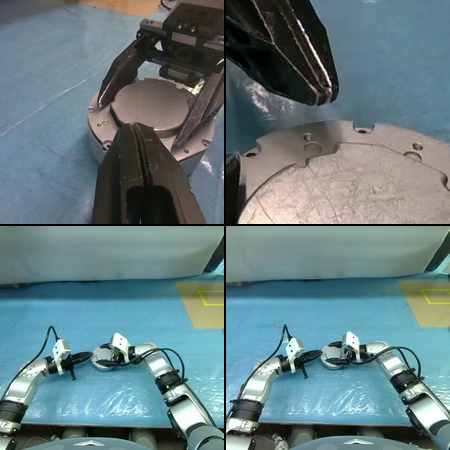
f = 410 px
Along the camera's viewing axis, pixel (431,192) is 9.4 centimeters out.
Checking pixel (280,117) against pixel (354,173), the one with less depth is pixel (354,173).
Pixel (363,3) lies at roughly 24.9 centimeters from the camera.
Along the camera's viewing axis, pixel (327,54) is 10.5 centimeters out.
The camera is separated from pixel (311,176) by 9.6 centimeters.
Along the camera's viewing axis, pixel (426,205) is 9.1 centimeters out.
